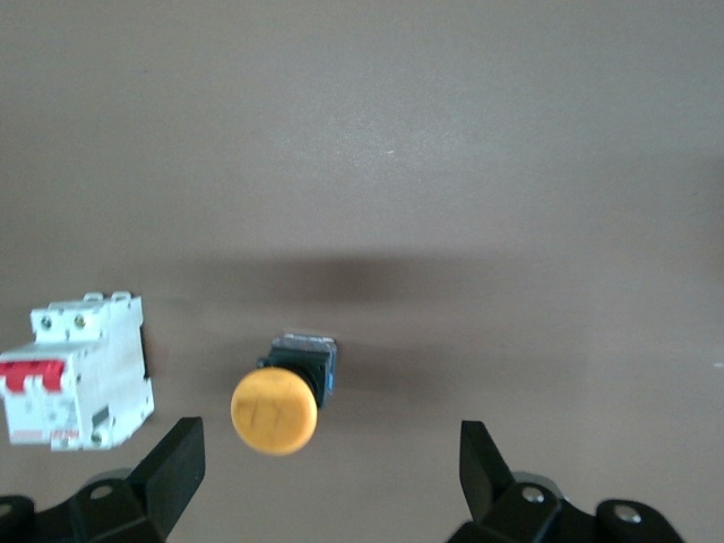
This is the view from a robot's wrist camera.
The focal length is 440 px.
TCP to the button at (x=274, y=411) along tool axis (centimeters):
2.7
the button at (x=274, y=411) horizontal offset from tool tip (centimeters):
left by 2.9
